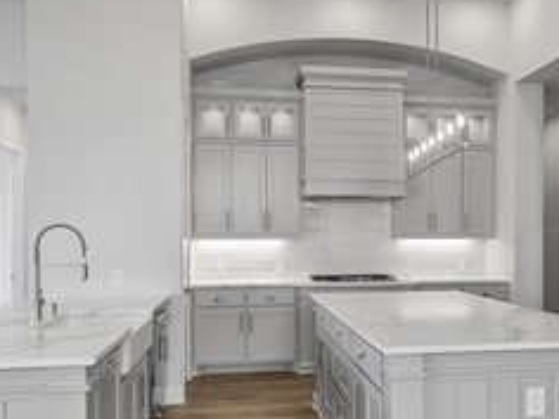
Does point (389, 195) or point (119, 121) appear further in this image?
point (389, 195)

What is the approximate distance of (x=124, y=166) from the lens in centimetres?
452

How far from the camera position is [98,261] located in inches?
176

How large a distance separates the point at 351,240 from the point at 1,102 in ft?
12.6

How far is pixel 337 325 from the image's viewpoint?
3268mm

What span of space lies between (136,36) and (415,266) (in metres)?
3.61

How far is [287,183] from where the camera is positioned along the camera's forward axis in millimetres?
5943

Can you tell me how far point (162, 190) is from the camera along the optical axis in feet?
14.8

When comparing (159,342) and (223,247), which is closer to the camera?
(159,342)

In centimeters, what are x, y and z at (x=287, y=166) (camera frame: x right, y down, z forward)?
(11, -40, 595)

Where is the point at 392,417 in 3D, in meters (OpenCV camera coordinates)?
(0.43, 0.79, 2.19)

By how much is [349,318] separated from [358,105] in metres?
3.39

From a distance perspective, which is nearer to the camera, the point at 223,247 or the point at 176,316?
the point at 176,316

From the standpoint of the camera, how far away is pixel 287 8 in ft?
18.6

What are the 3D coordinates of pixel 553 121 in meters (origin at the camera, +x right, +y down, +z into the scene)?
(2.87, -0.90, 6.06)

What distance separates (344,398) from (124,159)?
2.42 metres

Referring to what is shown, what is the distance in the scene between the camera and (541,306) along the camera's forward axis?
5818 millimetres

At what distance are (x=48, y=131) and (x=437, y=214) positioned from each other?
371 centimetres

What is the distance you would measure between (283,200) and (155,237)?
1.73 metres

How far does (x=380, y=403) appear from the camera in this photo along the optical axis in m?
2.37

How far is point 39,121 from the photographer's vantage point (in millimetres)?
4481
